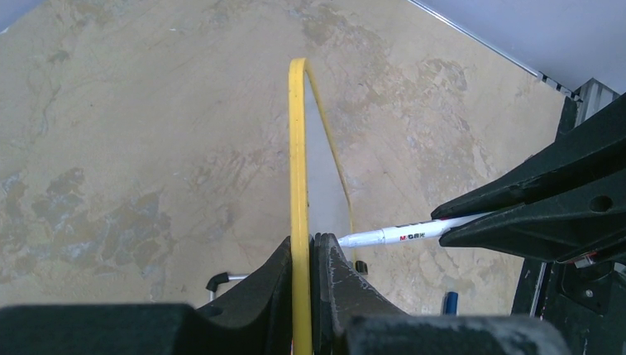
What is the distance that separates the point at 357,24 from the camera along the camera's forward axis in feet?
1.800

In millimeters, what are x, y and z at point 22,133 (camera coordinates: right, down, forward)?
(-315, -47, 398)

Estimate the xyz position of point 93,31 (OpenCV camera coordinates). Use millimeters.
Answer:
(-277, -183, 459)

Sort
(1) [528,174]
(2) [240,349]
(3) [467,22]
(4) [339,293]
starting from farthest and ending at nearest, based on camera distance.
(3) [467,22] > (1) [528,174] > (4) [339,293] > (2) [240,349]

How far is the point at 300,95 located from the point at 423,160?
14.44 inches

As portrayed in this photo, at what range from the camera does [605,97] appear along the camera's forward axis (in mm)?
589

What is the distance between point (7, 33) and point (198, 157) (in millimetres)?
270

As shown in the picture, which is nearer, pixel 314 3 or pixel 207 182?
pixel 207 182

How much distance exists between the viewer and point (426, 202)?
0.456 m

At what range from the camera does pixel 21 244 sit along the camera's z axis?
35.8cm

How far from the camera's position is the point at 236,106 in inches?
18.00

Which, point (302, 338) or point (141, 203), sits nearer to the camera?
point (302, 338)

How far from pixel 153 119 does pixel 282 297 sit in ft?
1.288

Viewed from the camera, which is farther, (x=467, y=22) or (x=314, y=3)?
(x=467, y=22)

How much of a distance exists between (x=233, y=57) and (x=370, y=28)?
0.217 m

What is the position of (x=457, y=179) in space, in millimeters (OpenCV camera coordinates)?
(199, 3, 477)

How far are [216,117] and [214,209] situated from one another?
119 mm

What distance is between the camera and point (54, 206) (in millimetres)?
376

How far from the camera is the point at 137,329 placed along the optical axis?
3.3 centimetres

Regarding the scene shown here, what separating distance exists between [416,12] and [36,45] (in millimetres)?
535

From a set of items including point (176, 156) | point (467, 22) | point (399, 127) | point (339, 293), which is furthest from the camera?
point (467, 22)

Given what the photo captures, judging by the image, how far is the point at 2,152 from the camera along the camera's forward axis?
387mm

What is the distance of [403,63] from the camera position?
0.536m
